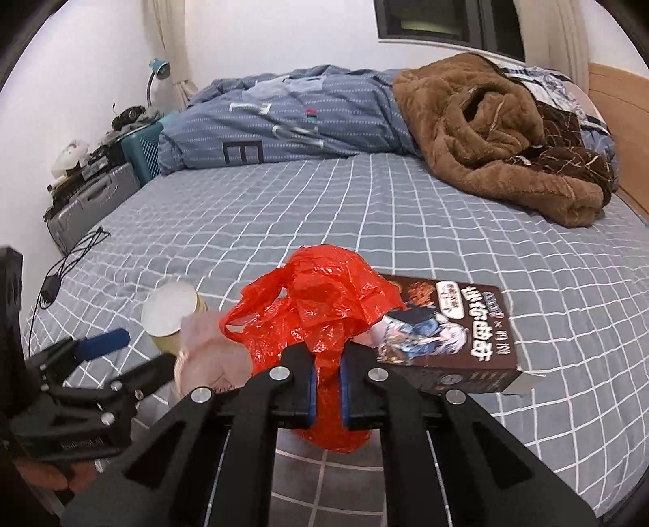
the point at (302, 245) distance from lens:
0.36 metres
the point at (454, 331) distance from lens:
0.17 metres
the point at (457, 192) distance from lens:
0.49 metres
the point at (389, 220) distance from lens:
0.40 metres
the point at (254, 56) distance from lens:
0.83 metres
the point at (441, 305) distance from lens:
0.19 metres
